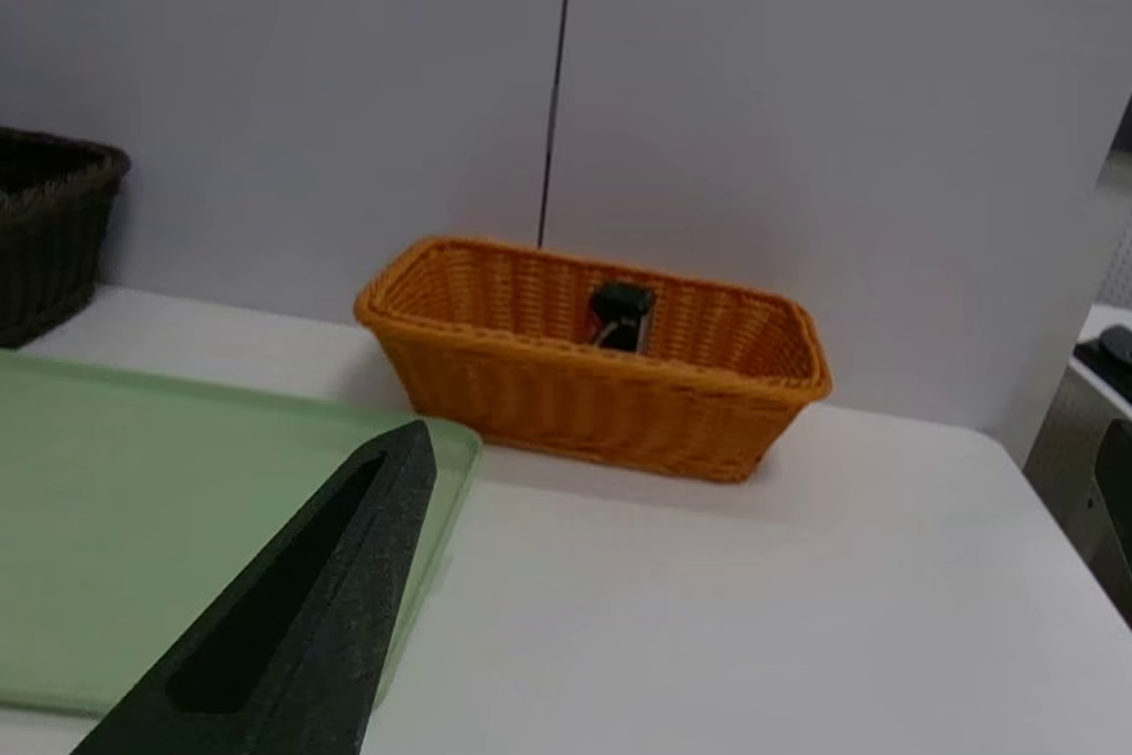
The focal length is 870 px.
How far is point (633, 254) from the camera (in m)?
0.67
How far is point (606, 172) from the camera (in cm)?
64.2
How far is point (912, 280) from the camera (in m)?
0.68
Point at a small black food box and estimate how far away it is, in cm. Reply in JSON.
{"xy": [621, 317], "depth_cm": 58.7}
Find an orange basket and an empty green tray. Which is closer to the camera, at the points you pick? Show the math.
Orange basket: pixel (574, 386), depth ≈ 52.3 cm
Empty green tray: pixel (23, 507), depth ≈ 41.9 cm
Depths: 41.9 < 52.3
Closer to the camera: empty green tray
